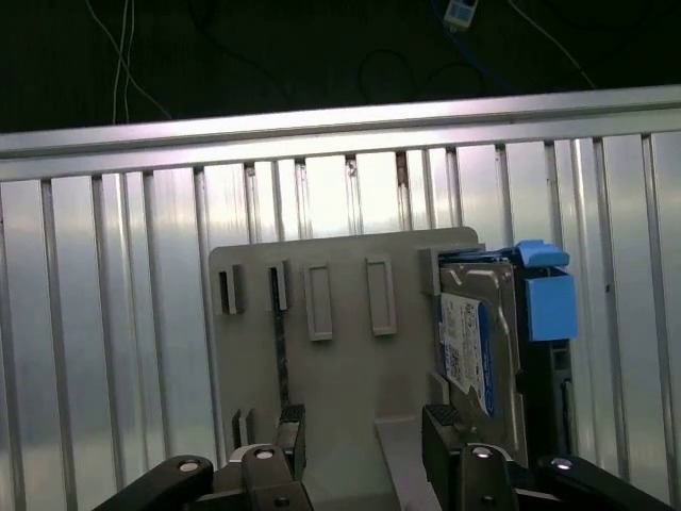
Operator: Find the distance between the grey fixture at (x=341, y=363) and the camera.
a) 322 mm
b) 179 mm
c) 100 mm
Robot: a
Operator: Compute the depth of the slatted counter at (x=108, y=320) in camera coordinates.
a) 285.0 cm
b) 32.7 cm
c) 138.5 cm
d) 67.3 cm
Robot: b
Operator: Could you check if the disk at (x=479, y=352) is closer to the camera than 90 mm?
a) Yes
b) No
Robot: b
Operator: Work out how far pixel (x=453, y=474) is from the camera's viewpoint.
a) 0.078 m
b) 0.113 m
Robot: b
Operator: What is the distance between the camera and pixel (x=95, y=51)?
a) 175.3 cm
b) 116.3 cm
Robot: b
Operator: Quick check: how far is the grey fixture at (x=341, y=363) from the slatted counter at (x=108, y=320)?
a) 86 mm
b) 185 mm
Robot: b
